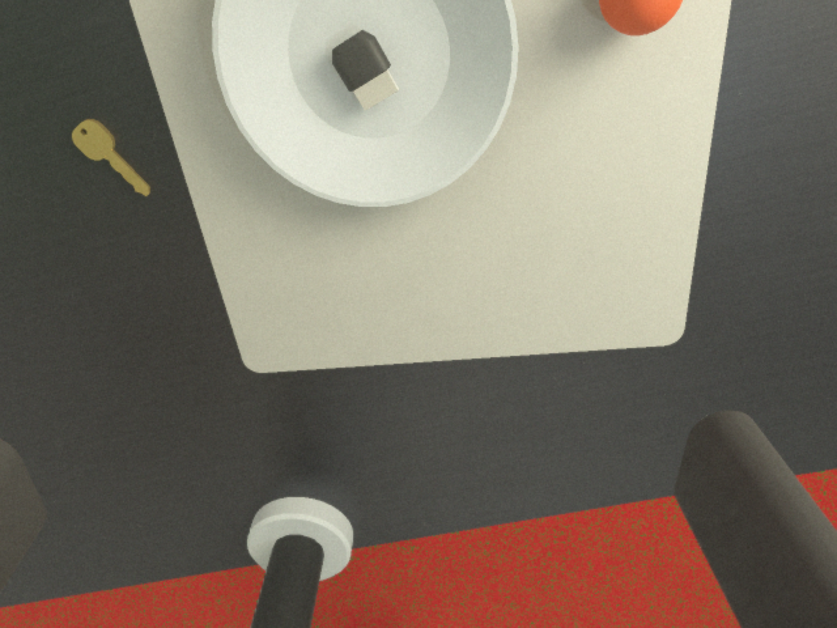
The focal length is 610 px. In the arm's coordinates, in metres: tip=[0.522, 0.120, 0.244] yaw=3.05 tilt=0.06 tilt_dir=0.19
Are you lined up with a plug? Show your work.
Plug: pixel (364, 68)
Where the gripper would land: (416, 103)
Gap right in the picture ≈ -0.027 m
Gap up in the picture ≈ 0.021 m
Picture right, in the arm's axes = (cos(yaw), sin(yaw)) = (cos(3.05), sin(3.05)) = (-0.996, 0.091)
Picture up, in the arm's axes = (-sin(yaw), cos(yaw)) = (-0.091, -0.996)
Move = gap right × picture right + gap up × picture up = -0.027 × (-0.996, 0.091) + 0.021 × (-0.091, -0.996) = (0.025, -0.023) m
Target = tip + move = (0.522, 0.120) + (0.025, -0.023) = (0.547, 0.097) m
Length of the move = √(0.025² + (-0.023)²) = 0.034 m
Lined up (within 0.02 m)? 0.034 ≥ 0.02, so no
